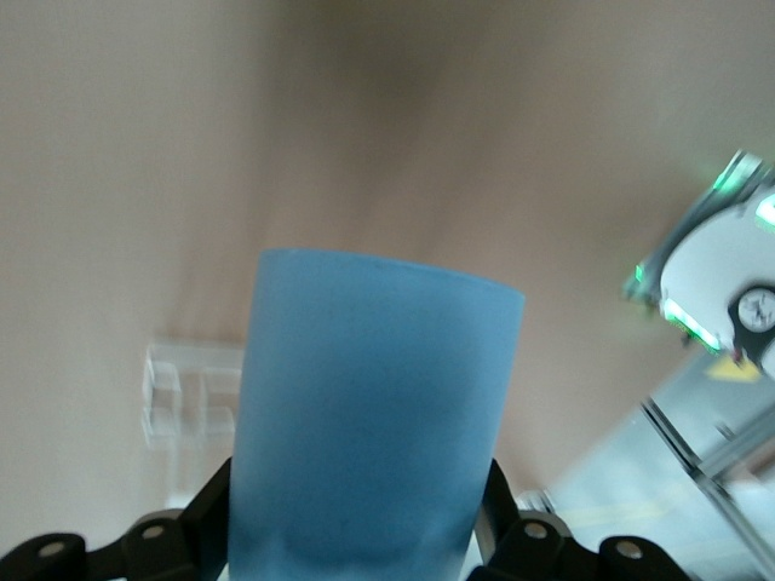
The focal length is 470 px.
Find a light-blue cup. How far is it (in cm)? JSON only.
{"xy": [378, 366], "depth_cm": 10.3}
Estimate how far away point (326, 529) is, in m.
0.105
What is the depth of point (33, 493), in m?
0.552
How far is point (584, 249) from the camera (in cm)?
50.9
